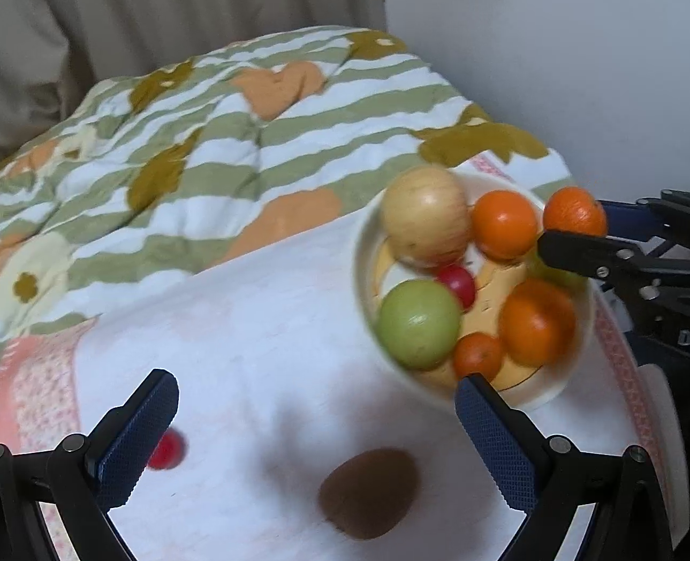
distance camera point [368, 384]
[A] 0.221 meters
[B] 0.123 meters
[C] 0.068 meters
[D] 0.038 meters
[A] 0.221 meters
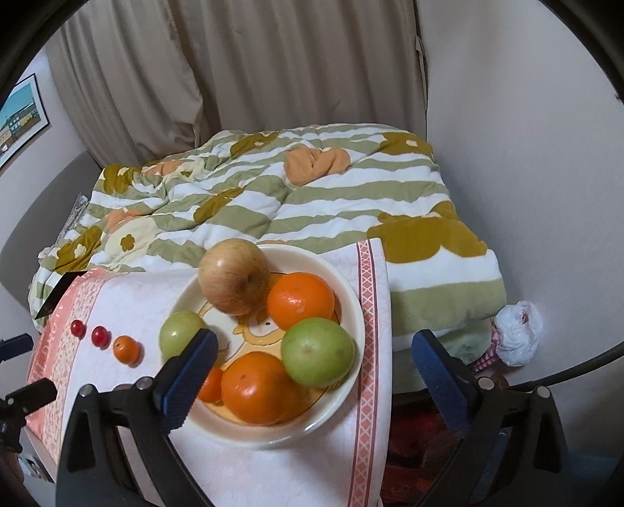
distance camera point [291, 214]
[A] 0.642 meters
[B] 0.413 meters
[A] 0.642 meters
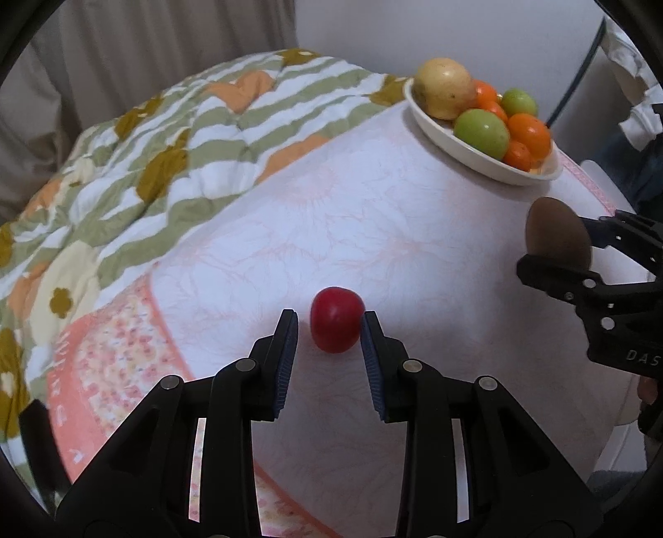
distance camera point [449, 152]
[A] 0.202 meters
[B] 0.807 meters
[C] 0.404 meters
[A] 0.202 meters
